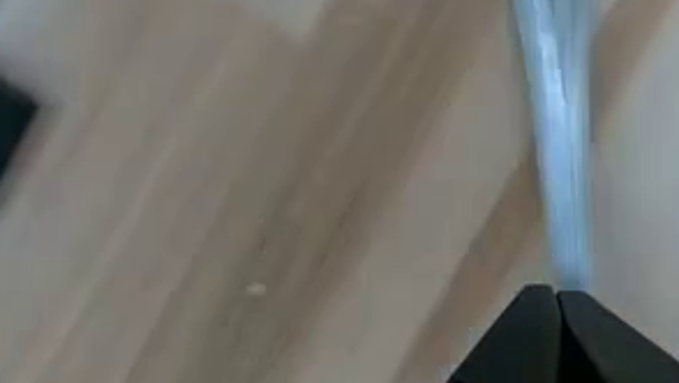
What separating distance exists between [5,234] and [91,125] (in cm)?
2.6

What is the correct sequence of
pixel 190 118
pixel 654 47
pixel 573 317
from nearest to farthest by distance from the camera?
pixel 573 317 < pixel 654 47 < pixel 190 118

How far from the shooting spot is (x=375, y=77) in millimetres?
133

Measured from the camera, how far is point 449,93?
0.130 m

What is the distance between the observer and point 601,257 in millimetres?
126

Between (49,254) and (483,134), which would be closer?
(483,134)

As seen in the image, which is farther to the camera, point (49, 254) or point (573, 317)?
point (49, 254)

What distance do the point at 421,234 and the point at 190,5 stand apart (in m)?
0.057

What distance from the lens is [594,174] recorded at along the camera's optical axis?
125 mm

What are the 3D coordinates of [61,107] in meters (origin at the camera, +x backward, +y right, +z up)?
(-0.147, -0.049, 0.015)

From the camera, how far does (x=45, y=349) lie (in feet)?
0.495

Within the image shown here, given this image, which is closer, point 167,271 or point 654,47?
point 654,47

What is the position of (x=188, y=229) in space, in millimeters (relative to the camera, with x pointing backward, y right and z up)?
(-143, -26, -7)

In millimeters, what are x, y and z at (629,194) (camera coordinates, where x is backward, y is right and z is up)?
(-124, 50, -1)

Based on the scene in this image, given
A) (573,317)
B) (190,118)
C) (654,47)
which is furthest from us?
(190,118)

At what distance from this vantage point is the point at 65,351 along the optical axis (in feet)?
0.492

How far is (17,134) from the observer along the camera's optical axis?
0.486ft

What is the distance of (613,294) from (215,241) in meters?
0.072

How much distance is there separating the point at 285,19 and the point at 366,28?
0.047 ft

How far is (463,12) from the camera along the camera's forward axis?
5.07 inches

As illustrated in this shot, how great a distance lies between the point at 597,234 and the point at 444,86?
0.037 m

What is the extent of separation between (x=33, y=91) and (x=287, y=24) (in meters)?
0.048

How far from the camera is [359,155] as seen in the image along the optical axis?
0.135 meters
